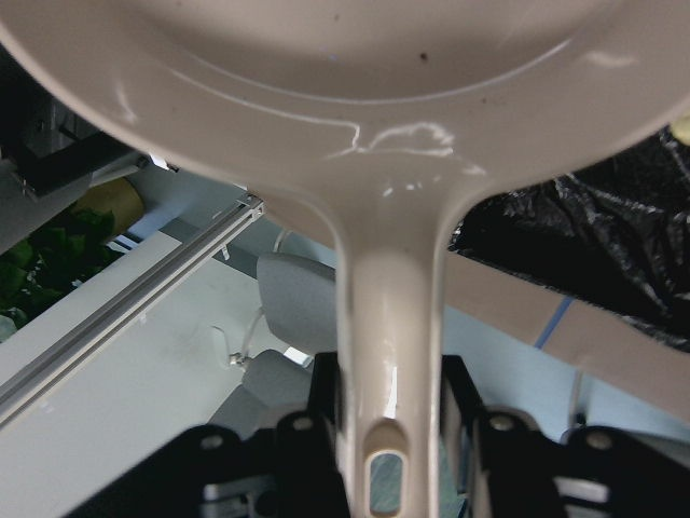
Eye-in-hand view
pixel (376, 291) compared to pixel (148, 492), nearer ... pixel (148, 492)
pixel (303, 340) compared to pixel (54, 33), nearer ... pixel (54, 33)
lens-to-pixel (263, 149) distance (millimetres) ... 155
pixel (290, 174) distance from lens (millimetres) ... 152
